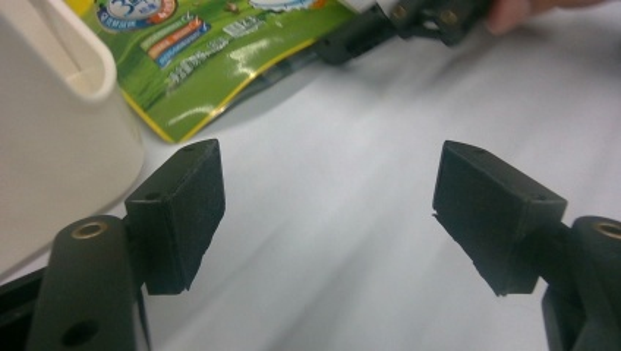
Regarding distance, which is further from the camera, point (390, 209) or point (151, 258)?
point (390, 209)

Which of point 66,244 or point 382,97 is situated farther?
point 382,97

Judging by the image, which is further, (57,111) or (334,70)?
(334,70)

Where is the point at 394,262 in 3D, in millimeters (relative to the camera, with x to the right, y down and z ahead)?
(34, 35, 128)

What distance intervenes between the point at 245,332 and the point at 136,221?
0.202 ft

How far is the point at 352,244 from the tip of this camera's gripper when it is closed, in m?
0.041

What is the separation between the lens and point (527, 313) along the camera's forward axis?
4.86 inches

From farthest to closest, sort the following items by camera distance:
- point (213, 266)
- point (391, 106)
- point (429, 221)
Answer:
point (391, 106)
point (429, 221)
point (213, 266)

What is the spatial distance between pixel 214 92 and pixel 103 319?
12.3 centimetres

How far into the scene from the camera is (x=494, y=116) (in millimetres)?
178

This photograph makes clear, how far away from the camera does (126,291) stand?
54 mm

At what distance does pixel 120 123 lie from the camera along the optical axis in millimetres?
104

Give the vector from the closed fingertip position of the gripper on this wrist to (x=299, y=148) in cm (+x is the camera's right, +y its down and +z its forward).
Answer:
(-1.0, -0.8, 4.4)

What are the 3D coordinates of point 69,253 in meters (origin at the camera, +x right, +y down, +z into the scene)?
(-0.047, 0.015, 0.062)

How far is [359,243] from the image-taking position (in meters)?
0.131

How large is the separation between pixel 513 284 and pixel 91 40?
0.453 feet

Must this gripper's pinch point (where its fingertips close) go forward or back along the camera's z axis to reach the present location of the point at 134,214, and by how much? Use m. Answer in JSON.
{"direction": "back", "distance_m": 0.039}

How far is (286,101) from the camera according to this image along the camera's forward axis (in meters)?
0.166

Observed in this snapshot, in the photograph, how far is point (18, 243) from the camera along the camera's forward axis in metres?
0.098

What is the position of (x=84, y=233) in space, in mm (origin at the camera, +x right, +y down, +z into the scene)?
(-50, 13, 69)

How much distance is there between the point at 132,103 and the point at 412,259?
0.145 meters

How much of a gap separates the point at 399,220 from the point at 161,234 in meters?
0.099

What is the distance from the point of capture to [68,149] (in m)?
0.090

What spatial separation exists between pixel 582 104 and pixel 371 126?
13.9 cm

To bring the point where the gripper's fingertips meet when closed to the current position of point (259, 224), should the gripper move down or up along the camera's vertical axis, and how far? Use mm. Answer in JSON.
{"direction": "down", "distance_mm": 25}

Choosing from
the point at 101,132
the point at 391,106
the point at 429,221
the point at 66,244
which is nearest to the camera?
the point at 66,244

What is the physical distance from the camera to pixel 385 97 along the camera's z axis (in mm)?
176
